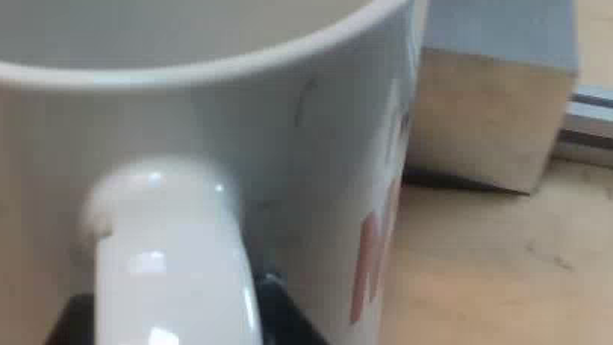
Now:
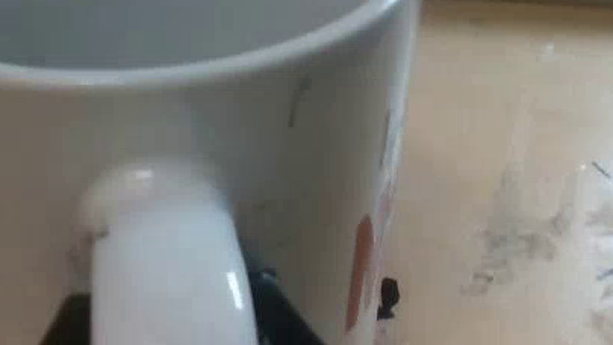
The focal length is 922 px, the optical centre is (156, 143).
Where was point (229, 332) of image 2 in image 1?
moved
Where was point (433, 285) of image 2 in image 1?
out of view
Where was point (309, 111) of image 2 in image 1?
moved
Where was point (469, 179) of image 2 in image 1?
out of view
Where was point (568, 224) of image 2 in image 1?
out of view
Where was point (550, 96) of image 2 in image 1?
out of view
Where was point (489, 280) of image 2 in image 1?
out of view
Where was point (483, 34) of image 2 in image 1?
out of view
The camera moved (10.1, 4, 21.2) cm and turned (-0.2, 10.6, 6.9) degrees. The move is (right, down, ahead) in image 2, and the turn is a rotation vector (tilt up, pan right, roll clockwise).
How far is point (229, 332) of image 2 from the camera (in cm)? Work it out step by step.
Match in image 1: it moved, so can't triangulate
Depth by eye ~ 8.7 cm
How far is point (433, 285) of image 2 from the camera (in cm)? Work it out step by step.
Match in image 1: out of view, so can't triangulate
Depth by eye ~ 21.4 cm
